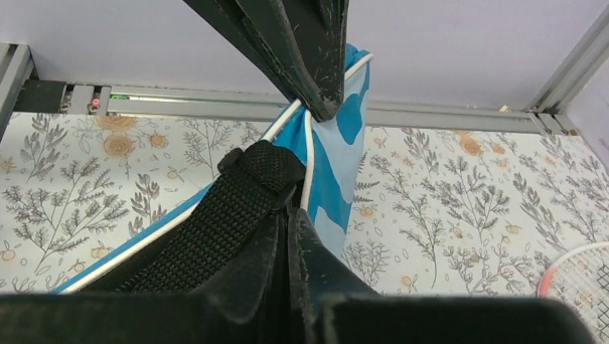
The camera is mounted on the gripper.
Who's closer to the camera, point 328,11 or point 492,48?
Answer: point 328,11
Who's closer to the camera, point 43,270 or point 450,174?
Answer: point 43,270
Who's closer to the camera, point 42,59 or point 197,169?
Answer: point 197,169
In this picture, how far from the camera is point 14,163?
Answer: ~0.384m
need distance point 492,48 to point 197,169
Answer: ~0.431m
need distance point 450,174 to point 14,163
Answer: ~0.447m
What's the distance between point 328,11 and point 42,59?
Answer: ~0.470m
